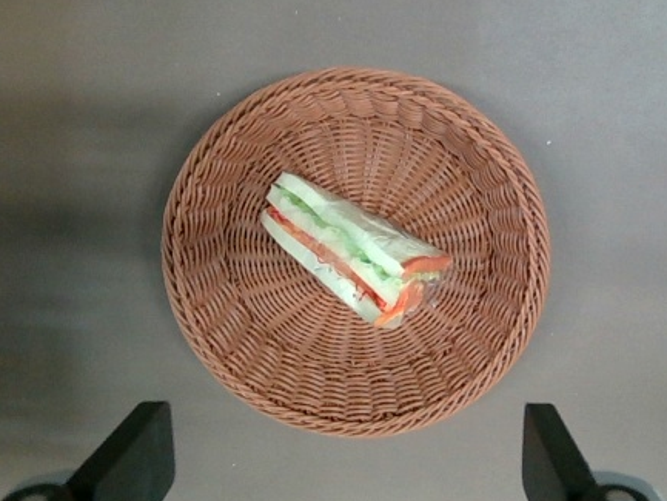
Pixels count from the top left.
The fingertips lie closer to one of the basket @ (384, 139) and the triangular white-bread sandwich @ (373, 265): the triangular white-bread sandwich.
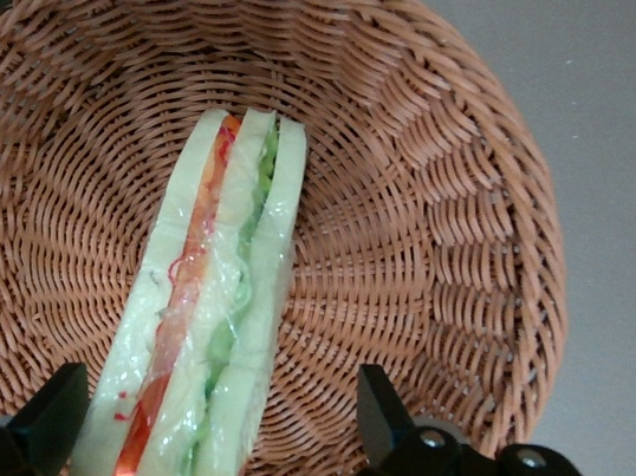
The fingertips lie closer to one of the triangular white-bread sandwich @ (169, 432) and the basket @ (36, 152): the triangular white-bread sandwich.
